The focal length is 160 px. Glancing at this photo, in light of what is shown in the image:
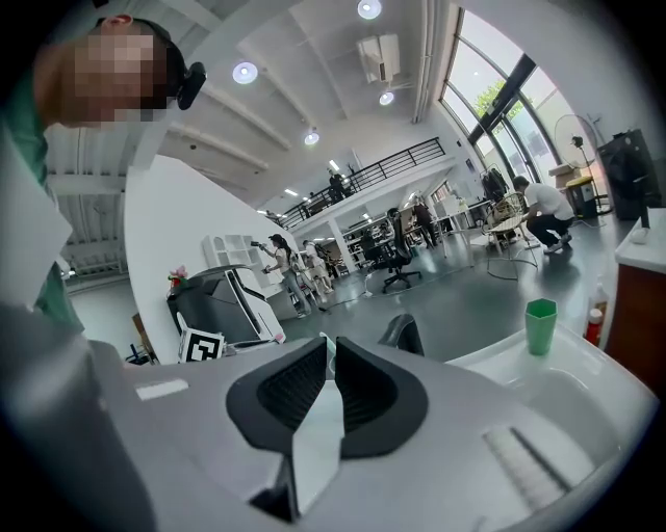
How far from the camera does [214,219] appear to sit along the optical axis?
7.868 ft

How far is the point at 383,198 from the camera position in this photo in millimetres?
5405

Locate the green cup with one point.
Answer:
(541,324)

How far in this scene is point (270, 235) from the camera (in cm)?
358.1

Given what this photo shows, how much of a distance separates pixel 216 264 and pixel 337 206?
423.7 cm

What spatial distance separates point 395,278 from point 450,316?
1.229m

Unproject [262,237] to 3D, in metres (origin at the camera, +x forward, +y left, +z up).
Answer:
(3.319, 1.505, 0.519)

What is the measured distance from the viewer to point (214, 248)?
82.52 inches

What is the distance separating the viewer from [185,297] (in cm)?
86.0

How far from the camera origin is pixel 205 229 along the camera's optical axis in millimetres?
2182

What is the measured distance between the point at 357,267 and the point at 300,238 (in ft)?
8.509

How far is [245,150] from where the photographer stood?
15.081 feet

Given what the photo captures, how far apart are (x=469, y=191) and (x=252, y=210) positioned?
6190mm

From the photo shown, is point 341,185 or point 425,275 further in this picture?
point 341,185

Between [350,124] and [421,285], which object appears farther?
[350,124]

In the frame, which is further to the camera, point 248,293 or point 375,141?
point 375,141

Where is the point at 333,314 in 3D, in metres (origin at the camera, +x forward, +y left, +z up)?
(2.237, -0.044, -0.790)

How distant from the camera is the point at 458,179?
4.031m
